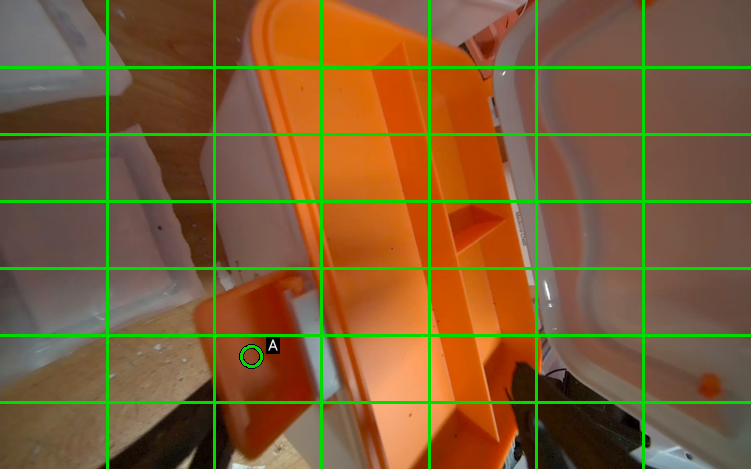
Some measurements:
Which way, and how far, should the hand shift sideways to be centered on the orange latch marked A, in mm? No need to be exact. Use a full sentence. Measured left/right from the fingertips, the orange latch marked A sits 41 mm to the left.
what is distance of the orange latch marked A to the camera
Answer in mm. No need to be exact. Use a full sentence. The orange latch marked A lies at roughly 84 mm from the camera.
